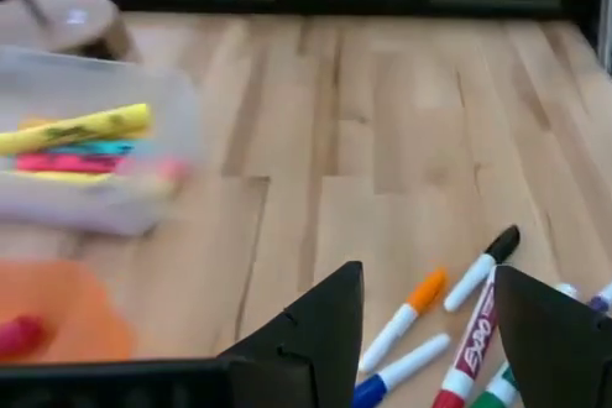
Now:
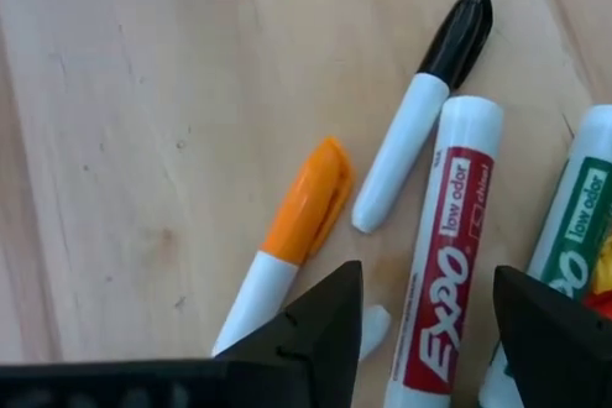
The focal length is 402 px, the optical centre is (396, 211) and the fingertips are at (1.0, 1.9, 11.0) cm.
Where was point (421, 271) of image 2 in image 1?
[471, 325]
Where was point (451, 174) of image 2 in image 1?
[490, 292]
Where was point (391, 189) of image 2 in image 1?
[463, 297]
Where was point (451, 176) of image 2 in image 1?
[490, 293]
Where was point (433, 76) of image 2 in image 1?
[490, 256]
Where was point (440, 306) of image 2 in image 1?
[476, 340]
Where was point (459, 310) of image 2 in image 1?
[484, 345]
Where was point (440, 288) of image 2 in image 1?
[477, 334]
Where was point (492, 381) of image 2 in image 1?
[495, 379]
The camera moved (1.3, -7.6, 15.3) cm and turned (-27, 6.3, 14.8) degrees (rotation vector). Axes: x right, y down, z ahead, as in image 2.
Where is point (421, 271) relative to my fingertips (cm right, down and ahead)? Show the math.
In image 1: (471, 325)
Lens distortion: small
With the camera's turn undone = (471, 325) rotated by (27, -6.3, -14.8) degrees = (427, 117)
Parallax in y = 117 - 271 = -154 px
Pixels from centre = 117 - 211 = -94 px
Depth = (focal length * move down - pixels from centre * move ahead) / parallax = (402 * (-7.6) - (-94) * 15.3) / (-154) = (-3055.2 - (-1438.2)) / (-154) = -1617 / (-154) = 10.5 cm
Right of the camera = (x - centre x) * depth / focal length = (421 - 396) * 10.5 / 402 = 0.7 cm
Down from the camera = (y - centre y) * depth / focal length = (271 - 211) * 10.5 / 402 = 1.6 cm
From the fingertips = (right, down, depth) - fingertips = (0.7, 1.6, 10.5) - (1.0, 1.9, 11.0) = (-0.3, -0.3, -0.5) cm
Would the fingertips close on that exact spot? yes
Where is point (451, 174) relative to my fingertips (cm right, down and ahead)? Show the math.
In image 1: (490, 292)
Lens distortion: small
With the camera's turn undone = (490, 292) rotated by (27, -6.3, -14.8) degrees = (439, 79)
Parallax in y = 79 - 174 = -95 px
Pixels from centre = 79 - 211 = -132 px
Depth = (focal length * move down - pixels from centre * move ahead) / parallax = (402 * (-7.6) - (-132) * 15.3) / (-95) = (-3055.2 - (-2019.6)) / (-95) = -1035.6 / (-95) = 10.9 cm
Right of the camera = (x - centre x) * depth / focal length = (451 - 396) * 10.9 / 402 = 1.5 cm
Down from the camera = (y - centre y) * depth / focal length = (174 - 211) * 10.9 / 402 = -1.0 cm
From the fingertips = (right, down, depth) - fingertips = (1.5, -1.0, 10.9) - (1.0, 1.9, 11.0) = (0.5, -2.9, -0.1) cm
Would the fingertips close on that exact spot? no
